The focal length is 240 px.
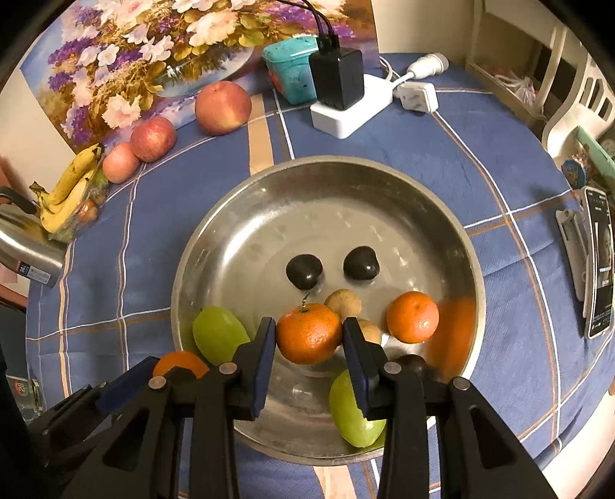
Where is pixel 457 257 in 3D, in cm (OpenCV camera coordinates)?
(11.0, -0.4, 14.6)

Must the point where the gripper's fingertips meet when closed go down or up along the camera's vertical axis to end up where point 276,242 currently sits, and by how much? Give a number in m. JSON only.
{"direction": "up", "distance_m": 0.055}

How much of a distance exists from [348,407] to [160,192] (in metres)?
0.31

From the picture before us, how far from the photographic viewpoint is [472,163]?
7.64 inches

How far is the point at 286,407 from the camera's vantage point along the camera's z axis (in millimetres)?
154

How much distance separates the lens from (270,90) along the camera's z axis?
302mm

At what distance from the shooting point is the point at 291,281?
0.17 meters

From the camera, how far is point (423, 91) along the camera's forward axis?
0.19 meters

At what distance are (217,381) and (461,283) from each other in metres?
0.16

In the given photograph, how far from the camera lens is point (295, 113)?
260 millimetres

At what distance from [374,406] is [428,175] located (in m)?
0.21

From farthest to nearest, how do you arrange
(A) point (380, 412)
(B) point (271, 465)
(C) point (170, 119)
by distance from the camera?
1. (C) point (170, 119)
2. (B) point (271, 465)
3. (A) point (380, 412)

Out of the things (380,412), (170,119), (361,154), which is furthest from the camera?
(170,119)

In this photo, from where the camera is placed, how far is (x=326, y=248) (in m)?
0.19

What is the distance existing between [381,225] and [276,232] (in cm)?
9.0

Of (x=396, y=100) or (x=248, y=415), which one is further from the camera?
(x=396, y=100)

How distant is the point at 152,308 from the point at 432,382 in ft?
0.81

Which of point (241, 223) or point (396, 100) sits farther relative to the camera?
point (396, 100)

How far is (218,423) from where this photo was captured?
0.05 m

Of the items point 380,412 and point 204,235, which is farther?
point 204,235

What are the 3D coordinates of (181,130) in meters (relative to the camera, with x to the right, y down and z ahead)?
(-0.211, -0.225, 0.309)

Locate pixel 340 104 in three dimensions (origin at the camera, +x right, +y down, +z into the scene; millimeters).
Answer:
(35, -165, 203)

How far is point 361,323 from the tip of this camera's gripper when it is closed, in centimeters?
4.1

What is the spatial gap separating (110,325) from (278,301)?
22.7 cm

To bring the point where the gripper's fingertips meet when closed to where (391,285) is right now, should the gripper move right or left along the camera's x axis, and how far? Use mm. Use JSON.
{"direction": "right", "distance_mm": 64}

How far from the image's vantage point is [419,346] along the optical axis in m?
0.15

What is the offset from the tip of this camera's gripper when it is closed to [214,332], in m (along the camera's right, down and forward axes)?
(-0.066, 0.012, 0.023)
